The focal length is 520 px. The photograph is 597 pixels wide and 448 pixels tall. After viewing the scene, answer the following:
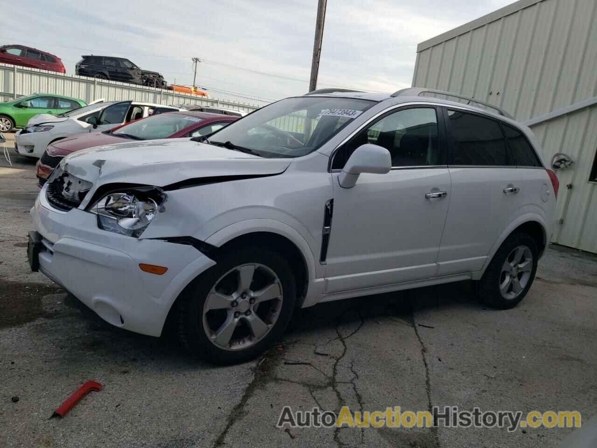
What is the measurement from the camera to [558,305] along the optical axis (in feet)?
17.0

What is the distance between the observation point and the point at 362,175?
3.48 meters

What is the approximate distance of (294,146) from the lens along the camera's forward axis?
3.56 metres

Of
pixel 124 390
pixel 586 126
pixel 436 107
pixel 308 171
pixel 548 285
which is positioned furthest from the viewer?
pixel 586 126

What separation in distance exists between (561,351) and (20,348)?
12.3 feet

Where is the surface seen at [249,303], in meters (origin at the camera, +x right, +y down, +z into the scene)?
(-0.29, 0.47, 3.08)

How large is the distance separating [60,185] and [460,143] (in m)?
2.98

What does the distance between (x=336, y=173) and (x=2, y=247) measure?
3.49 m

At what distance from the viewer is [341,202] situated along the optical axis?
3.37m

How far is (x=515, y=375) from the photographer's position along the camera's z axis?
346 cm

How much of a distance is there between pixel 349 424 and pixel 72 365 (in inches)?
61.9

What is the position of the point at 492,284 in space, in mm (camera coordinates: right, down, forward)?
(1727, 542, 4660)

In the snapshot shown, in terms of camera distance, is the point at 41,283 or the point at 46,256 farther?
the point at 41,283

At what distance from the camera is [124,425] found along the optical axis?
2.46 meters

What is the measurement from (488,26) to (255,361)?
868 centimetres

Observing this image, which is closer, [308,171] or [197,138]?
[308,171]

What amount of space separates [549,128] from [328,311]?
6.21 metres

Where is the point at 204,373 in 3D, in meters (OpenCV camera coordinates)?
(-0.55, 0.86, 3.03)

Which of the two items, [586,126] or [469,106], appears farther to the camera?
[586,126]

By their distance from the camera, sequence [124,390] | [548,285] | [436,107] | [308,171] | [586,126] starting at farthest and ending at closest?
[586,126] → [548,285] → [436,107] → [308,171] → [124,390]

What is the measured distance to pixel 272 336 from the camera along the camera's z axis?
3250mm

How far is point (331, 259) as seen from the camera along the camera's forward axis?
11.2 ft

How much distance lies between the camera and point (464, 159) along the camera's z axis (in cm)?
418
